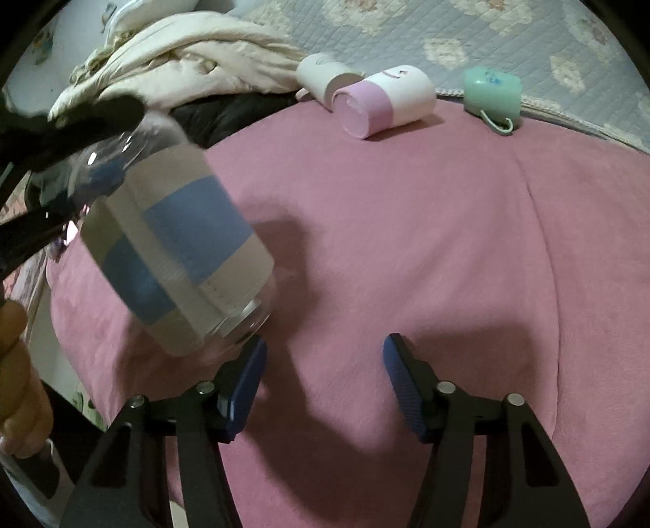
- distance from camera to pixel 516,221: 15.5 cm
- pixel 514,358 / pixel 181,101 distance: 55.1 cm
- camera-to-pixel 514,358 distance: 10.4 cm
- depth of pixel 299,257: 16.6 cm
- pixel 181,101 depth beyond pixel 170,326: 22.3 cm
